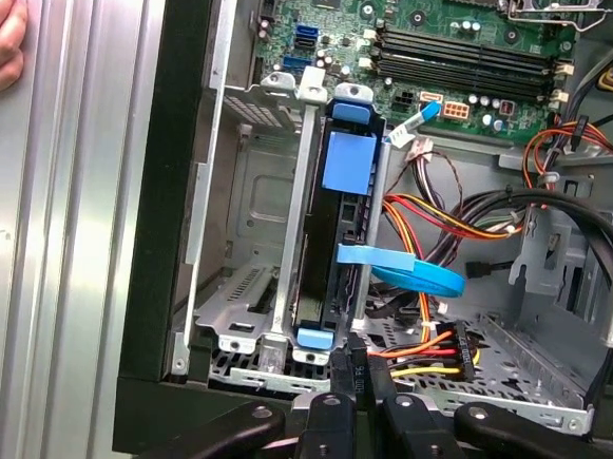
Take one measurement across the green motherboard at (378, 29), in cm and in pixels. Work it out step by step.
True size ≈ 24.1 cm
Edge pixels: (260, 14), (571, 56)
Size in pixels = √((571 − 260)² + (56 − 14)²) = 314 px
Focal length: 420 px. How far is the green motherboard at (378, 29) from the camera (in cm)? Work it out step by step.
Depth = focal length × true size ÷ size in pixels = 420 × 24.1 ÷ 314 = 32.2 cm
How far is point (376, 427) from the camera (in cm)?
11.1
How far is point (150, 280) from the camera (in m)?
0.17
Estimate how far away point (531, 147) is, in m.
0.33
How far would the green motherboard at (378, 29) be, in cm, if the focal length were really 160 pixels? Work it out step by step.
Depth = focal length × true size ÷ size in pixels = 160 × 24.1 ÷ 314 = 12.3 cm
